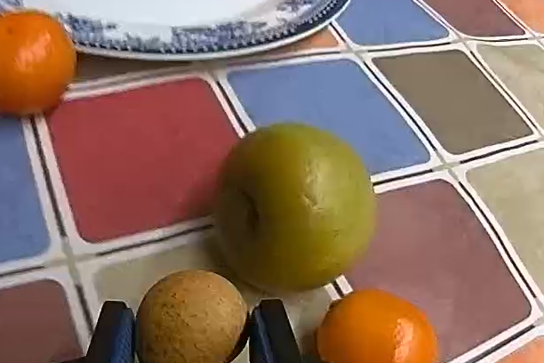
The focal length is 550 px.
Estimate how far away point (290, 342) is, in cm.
9.9
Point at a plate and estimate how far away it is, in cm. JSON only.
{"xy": [121, 0], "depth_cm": 25.4}
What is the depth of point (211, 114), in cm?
21.3
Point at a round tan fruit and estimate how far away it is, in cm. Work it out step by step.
Position in the image: (190, 313)
Edge pixels: (139, 309), (234, 349)
Span in pixels = sqrt((234 - 139)**2 + (349 - 309)**2) = 103 px
Physical span ~ 2.3 cm
Depth = focal length * physical span / span in pixels = 550 * 2.3 / 103 = 12.3 cm
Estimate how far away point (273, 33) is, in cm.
23.1
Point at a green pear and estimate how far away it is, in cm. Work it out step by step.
Position in the image: (294, 209)
Edge pixels: (279, 124), (310, 288)
Span in pixels = sqrt((310 - 279)**2 + (288 - 124)**2) = 167 px
Physical span ~ 4.6 cm
Depth = focal length * physical span / span in pixels = 550 * 4.6 / 167 = 15.1 cm
